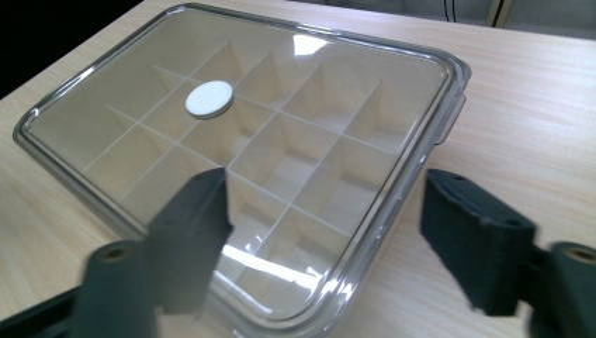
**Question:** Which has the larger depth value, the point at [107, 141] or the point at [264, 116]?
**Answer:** The point at [107, 141]

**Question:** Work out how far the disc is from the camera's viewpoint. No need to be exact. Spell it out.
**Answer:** Two hundred sixteen millimetres

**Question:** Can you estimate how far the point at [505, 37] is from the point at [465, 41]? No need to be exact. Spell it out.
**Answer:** Thirty-seven millimetres

